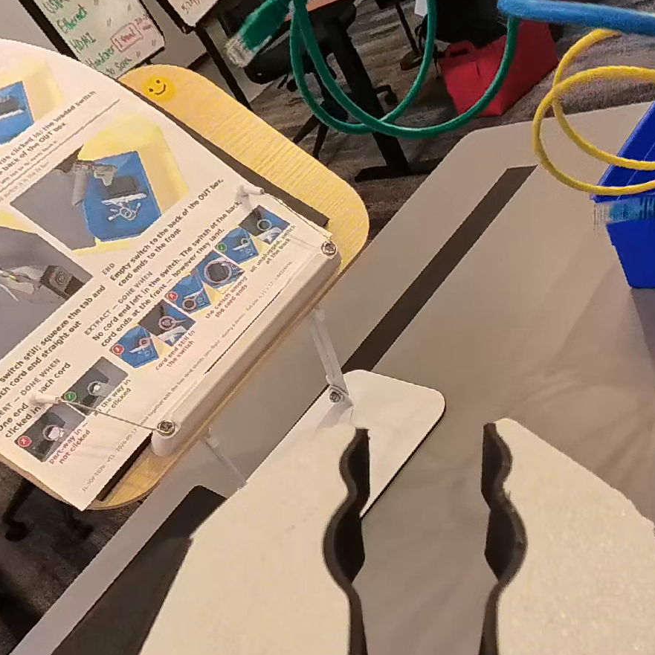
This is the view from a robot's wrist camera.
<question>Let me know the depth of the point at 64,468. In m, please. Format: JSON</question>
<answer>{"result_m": 0.423}</answer>
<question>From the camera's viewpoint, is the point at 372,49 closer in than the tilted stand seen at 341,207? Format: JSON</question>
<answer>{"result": false}</answer>
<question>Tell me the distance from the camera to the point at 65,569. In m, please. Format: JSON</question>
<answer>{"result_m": 1.955}</answer>
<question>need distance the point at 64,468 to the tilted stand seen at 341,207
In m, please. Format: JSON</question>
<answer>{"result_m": 0.301}</answer>
